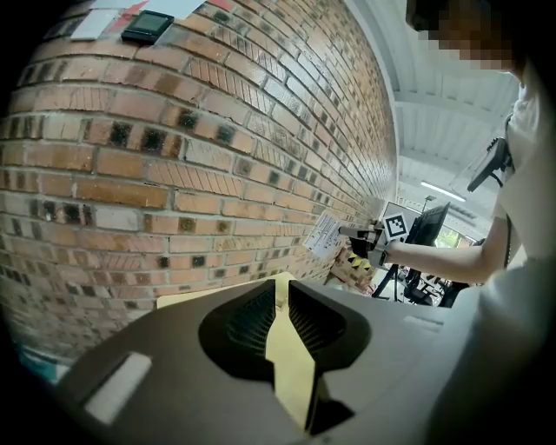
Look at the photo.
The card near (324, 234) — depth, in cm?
41.0 cm
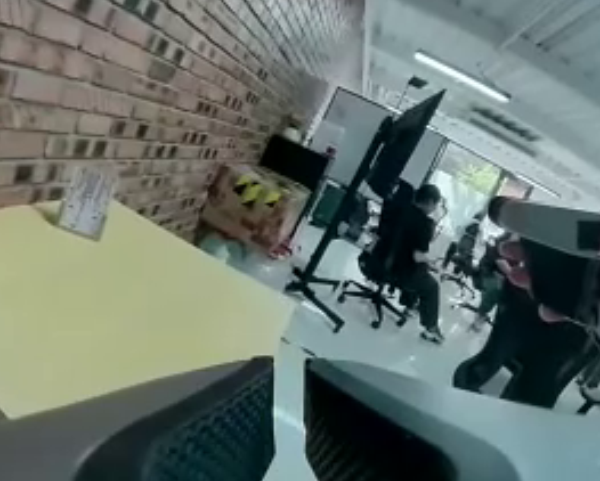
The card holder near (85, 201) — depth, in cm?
63.5 cm
